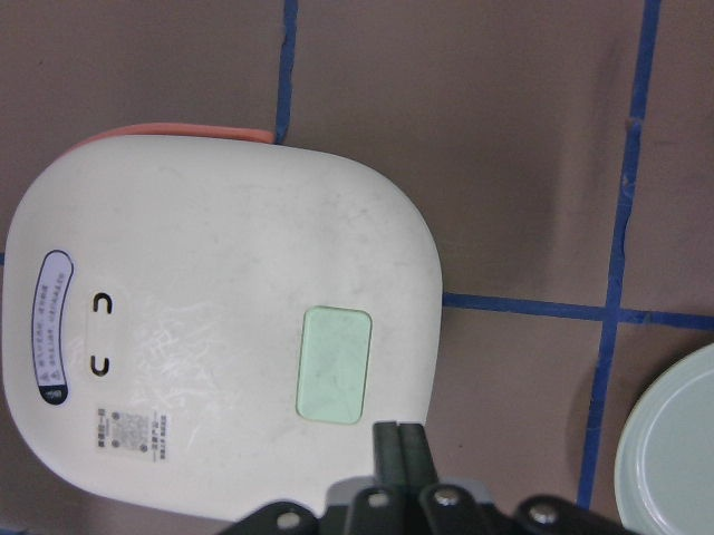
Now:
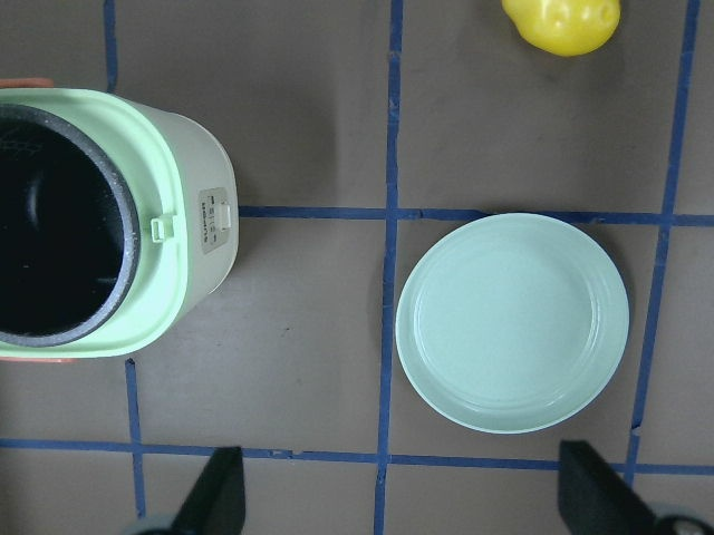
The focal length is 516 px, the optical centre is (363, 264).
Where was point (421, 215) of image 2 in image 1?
[649, 319]
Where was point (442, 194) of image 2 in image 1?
[679, 295]
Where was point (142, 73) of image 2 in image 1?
[320, 125]
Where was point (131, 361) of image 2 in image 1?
hidden
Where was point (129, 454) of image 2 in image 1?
out of view
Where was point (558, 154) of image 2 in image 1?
out of view
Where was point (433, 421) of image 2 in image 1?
out of view
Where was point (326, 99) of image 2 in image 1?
[543, 170]
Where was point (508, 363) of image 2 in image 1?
out of view
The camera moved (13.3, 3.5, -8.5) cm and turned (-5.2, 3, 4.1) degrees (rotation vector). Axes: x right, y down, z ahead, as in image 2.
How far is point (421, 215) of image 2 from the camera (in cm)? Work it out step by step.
Same point in image 1: (649, 319)
Lens distortion: small
Corrected for the turn = (649, 319) rotated by (5.2, -3, -4.1) degrees = (615, 252)
Parallax in x = 615 − 421 = 194 px
Pixels from centre = 615 − 363 = 252 px
Depth = (focal length × move right − pixels from centre × move ahead) ÷ parallax = (516 × 13.3 − 252 × (-8.5)) ÷ 194 = (6862.8 − (-2142)) ÷ 194 = 9004.8 ÷ 194 = 46.4 cm
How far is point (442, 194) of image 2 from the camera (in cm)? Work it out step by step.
Same point in image 1: (679, 295)
Lens distortion: small
Corrected for the turn = (679, 295) rotated by (5.2, -3, -4.1) degrees = (643, 227)
Parallax in x = 643 − 442 = 201 px
Pixels from centre = 643 − 363 = 280 px
Depth = (focal length × move right − pixels from centre × move ahead) ÷ parallax = (516 × 13.3 − 280 × (-8.5)) ÷ 201 = (6862.8 − (-2380)) ÷ 201 = 9242.8 ÷ 201 = 46.0 cm
